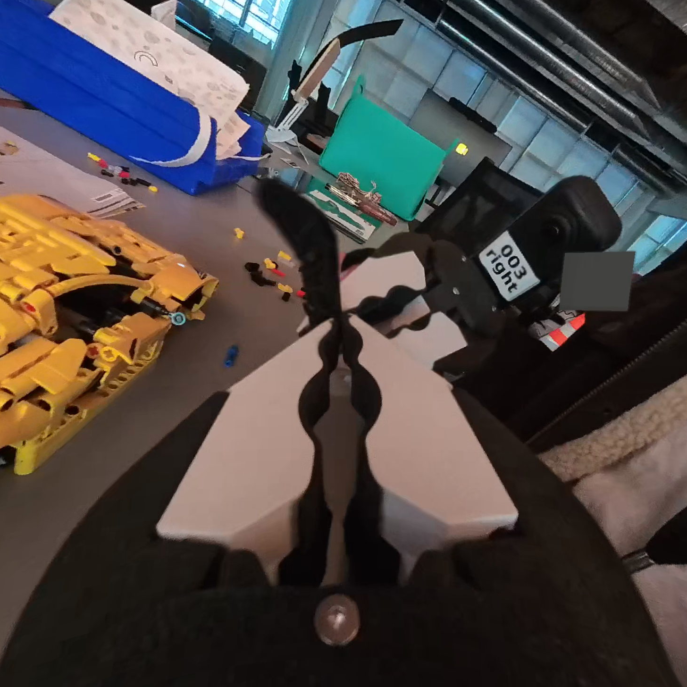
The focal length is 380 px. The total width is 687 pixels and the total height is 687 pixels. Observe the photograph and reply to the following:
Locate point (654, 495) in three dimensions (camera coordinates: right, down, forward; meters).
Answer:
(0.185, 0.091, 0.223)

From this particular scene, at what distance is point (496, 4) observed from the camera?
15.646 feet

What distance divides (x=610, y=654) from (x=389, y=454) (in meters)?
0.043

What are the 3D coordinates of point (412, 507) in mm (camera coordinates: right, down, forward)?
(12, 29, 67)

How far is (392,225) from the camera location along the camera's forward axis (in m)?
1.222

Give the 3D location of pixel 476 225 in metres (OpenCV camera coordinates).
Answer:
(0.464, -0.411, 1.340)

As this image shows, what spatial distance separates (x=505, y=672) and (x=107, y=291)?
238 mm

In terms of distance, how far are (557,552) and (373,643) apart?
0.034m

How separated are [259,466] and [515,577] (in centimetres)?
4.8

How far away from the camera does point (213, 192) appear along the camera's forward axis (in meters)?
0.580

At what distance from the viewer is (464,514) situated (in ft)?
0.216

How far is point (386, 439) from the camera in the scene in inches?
3.20

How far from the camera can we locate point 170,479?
7.2 cm

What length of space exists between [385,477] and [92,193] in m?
0.437

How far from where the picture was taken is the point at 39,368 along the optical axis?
15.1 cm

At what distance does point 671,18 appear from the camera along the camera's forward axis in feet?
9.441

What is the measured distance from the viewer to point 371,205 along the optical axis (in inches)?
46.39
